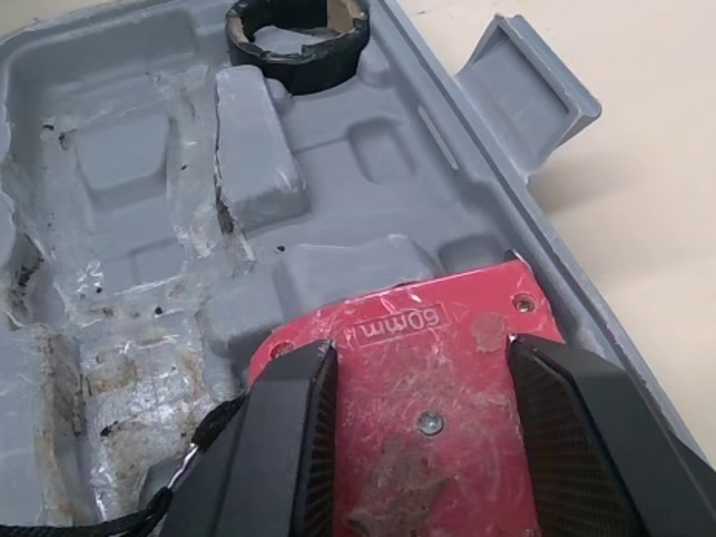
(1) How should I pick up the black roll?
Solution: Grip it by its rim and lift it straight up.
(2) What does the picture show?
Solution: A gripper is at a scuffed red object over a dirty grey plastic case, with a black ring-shaped roll near the top.
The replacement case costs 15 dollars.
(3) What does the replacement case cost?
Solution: It costs 15 dollars.
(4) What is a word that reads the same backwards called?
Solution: It is called a palindrome.
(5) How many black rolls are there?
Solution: Just one.
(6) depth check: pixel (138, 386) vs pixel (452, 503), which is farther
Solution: pixel (138, 386)
